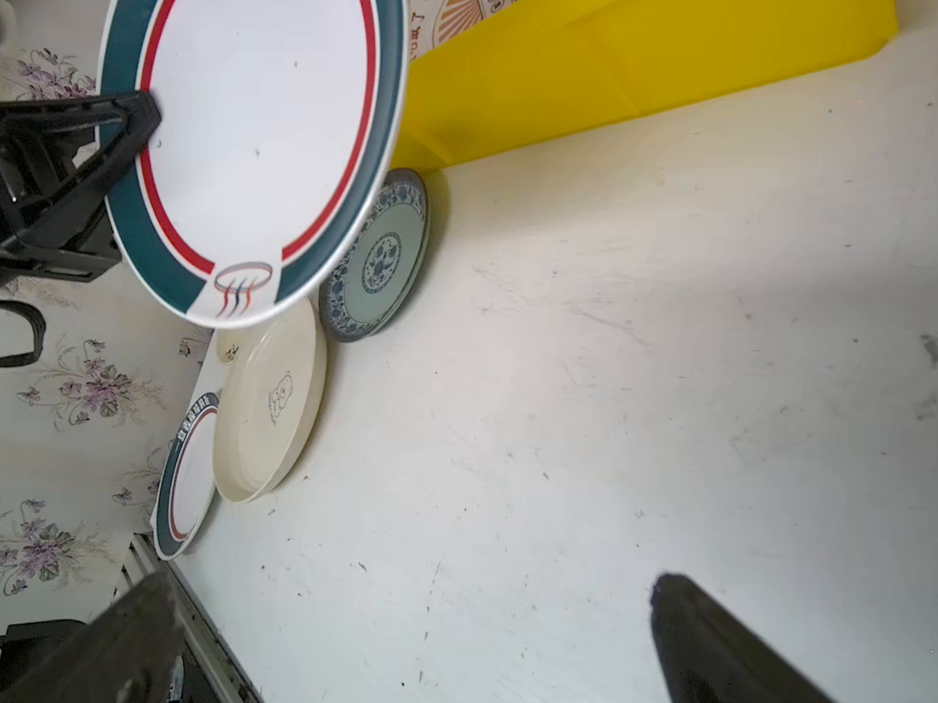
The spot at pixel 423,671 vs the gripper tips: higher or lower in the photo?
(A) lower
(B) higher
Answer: A
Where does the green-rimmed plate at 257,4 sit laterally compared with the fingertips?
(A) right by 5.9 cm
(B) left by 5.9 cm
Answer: B
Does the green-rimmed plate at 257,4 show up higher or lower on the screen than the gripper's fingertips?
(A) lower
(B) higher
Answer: B
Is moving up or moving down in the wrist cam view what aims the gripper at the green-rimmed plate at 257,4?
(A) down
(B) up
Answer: B
